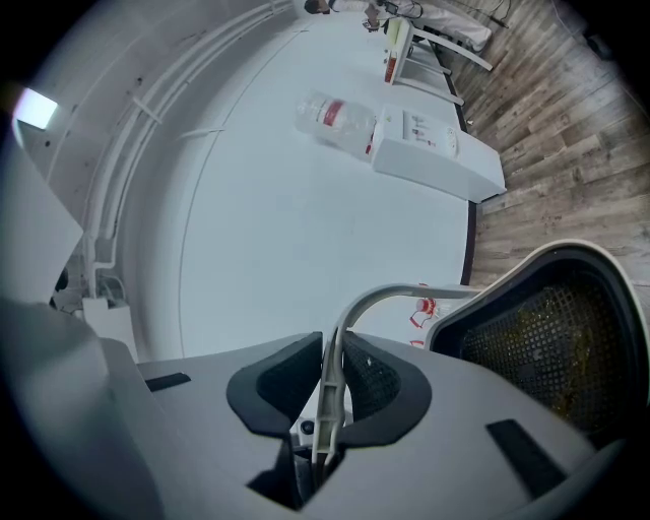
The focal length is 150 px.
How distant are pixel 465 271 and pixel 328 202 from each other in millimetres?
978

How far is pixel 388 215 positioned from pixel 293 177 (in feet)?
2.018

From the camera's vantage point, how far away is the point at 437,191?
0.814 m

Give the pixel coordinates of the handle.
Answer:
(335, 365)

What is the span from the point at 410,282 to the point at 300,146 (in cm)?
109.1

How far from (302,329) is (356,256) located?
52.5 centimetres

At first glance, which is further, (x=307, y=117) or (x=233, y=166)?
(x=233, y=166)

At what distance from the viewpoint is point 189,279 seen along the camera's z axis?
883mm

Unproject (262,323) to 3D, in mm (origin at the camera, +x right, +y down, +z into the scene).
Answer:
(-404, 392, 851)

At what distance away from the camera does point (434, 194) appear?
81.7 cm

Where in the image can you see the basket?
[553, 325]

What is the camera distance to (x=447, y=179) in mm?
699

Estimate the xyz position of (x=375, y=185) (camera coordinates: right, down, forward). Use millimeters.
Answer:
(273, -436, 838)

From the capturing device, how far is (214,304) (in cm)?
86.9

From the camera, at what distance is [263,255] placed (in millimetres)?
857

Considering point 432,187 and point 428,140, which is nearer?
point 428,140

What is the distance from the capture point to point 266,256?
2.808 feet

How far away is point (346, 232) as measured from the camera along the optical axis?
845 millimetres
